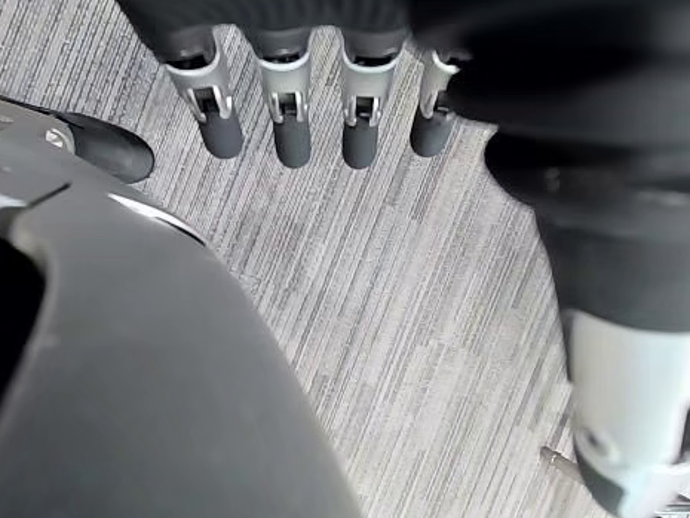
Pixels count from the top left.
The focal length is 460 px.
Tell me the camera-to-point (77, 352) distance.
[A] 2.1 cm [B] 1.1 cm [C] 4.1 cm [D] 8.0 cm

[D]

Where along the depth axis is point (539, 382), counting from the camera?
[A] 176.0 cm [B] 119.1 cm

[B]

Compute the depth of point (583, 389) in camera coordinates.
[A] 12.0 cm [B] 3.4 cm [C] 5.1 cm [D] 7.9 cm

[D]

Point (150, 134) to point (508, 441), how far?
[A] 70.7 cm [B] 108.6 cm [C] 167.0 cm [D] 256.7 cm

[B]

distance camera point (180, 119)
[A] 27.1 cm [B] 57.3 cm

[B]

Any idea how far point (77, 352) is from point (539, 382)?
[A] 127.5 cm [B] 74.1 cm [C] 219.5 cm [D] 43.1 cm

[A]

